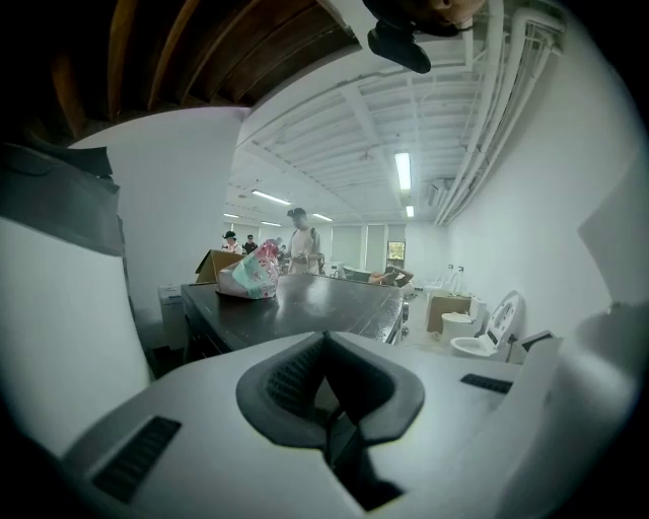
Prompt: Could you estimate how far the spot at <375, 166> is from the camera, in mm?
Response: Around 2598 millimeters

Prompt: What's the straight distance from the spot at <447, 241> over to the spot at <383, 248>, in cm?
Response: Around 219.9 centimeters

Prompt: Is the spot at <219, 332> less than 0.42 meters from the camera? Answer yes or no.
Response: Yes

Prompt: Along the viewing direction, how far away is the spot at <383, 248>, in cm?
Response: Around 488.7 centimeters

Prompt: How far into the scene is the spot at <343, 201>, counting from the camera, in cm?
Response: Around 452.0 centimeters

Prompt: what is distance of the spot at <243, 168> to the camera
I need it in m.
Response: Around 2.716 meters

